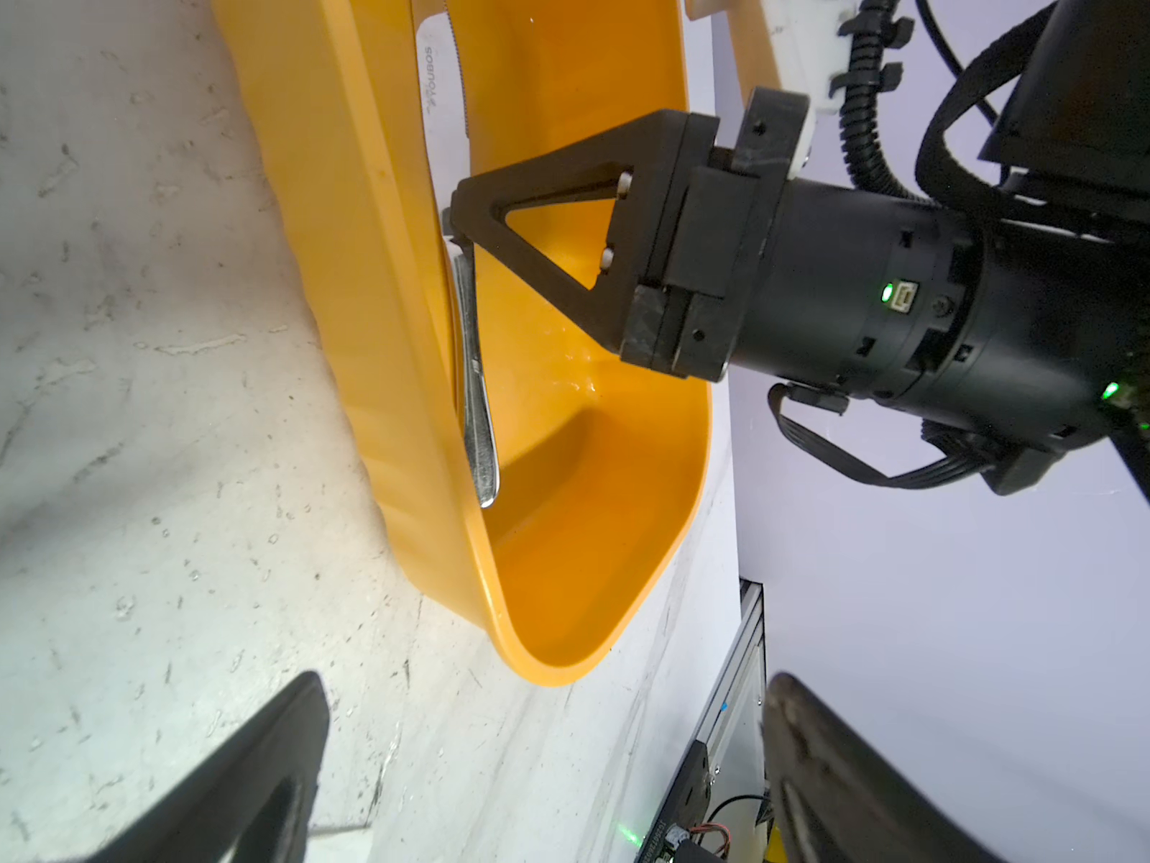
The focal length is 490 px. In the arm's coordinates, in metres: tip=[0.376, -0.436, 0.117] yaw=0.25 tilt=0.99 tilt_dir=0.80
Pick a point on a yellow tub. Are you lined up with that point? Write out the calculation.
Yellow tub: at (546, 567)
Going straight down, the gripper lands at: (305, 597)
Error right in the image ~ 0.087 m
Error up in the image ~ -0.007 m, after correcting for the viewing angle (in raw pixels, the point is above the landing spot)
Image right, in the arm's axes = (cos(yaw), sin(yaw)) = (cos(0.25), sin(0.25)) = (0.969, 0.247)
Image up, in the arm's axes = (-sin(yaw), cos(yaw)) = (-0.247, 0.969)
Move = error right * image right + error up * image up = 0.087 * (0.969, 0.247) + (-0.007) * (-0.247, 0.969) = (0.086, 0.015) m
New position = tip + move = (0.376, -0.436) + (0.086, 0.015) = (0.462, -0.421) m
Distance to move = sqrt(0.086**2 + 0.015**2) = 0.087 m
Lined up (within 0.02 m)? 0.087 >= 0.02, so no
